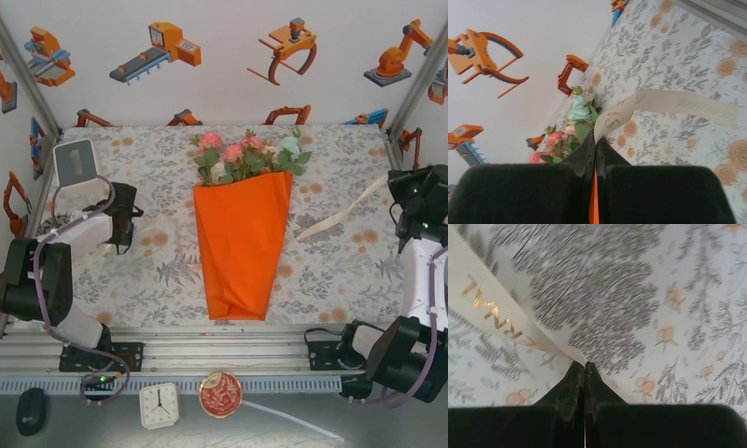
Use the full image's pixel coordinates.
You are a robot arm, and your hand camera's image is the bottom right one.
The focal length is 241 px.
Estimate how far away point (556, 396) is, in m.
0.088
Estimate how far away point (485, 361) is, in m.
0.143
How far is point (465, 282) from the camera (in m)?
0.122
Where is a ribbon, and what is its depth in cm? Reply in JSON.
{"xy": [461, 280], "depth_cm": 12.1}
